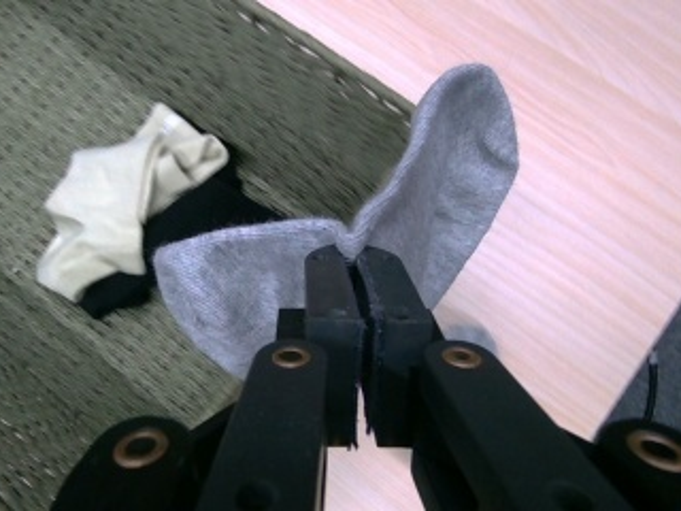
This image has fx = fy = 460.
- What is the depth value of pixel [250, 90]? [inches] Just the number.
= 12.5
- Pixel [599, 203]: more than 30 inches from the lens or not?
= no
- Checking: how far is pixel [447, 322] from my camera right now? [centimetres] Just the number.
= 32.0
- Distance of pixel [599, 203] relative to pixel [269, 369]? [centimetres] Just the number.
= 33.4
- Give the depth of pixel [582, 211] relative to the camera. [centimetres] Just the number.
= 33.5
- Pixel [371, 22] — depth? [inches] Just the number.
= 14.0
